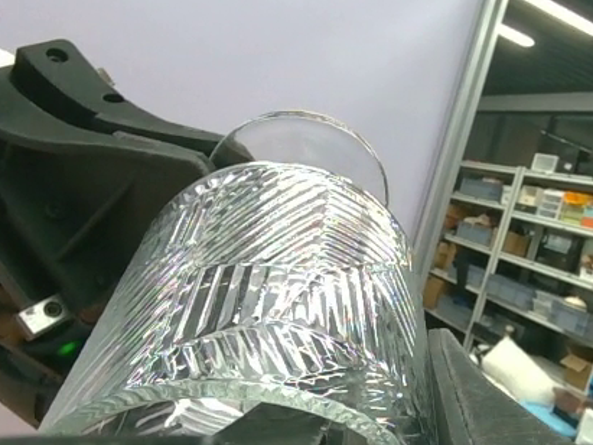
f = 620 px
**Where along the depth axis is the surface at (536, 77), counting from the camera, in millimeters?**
5184 millimetres

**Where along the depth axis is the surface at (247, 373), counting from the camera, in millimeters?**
96 millimetres

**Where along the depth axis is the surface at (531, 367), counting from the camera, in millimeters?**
3849 millimetres

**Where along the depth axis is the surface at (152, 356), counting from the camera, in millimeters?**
105 millimetres

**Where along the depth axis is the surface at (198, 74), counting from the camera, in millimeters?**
756 millimetres

